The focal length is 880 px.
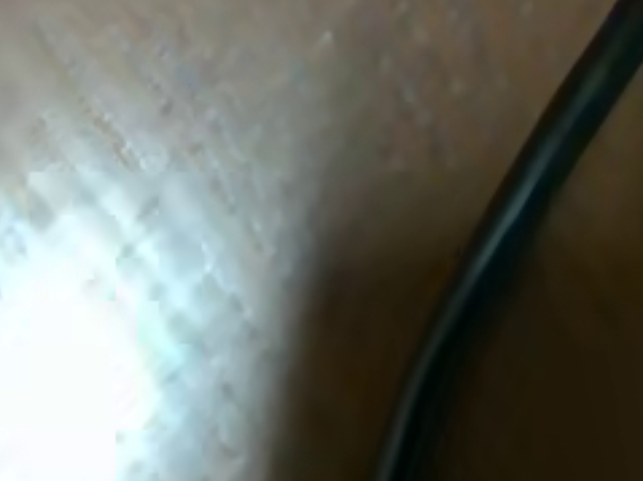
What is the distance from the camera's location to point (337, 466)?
89 millimetres

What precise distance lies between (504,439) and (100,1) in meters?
0.057

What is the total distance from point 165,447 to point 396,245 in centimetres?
3.2

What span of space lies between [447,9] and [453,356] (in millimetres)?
32

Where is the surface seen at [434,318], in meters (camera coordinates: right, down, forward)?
(0.011, 0.008, 0.083)

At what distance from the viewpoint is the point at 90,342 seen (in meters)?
0.089

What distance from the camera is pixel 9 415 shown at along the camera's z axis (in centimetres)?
9.2

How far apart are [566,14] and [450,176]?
18 mm

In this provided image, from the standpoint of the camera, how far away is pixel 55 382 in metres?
0.090

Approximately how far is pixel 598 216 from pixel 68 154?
0.051m

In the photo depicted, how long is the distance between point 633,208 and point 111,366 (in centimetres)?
5.4

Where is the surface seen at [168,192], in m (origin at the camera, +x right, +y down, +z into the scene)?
(-0.014, -0.004, 0.085)

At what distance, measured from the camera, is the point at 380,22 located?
0.081 meters

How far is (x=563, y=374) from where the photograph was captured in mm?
86

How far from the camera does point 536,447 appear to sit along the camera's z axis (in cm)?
8.8

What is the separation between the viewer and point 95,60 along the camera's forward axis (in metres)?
0.083

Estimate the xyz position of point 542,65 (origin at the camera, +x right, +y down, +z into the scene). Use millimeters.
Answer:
(20, -16, 80)

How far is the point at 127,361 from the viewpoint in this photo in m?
0.089
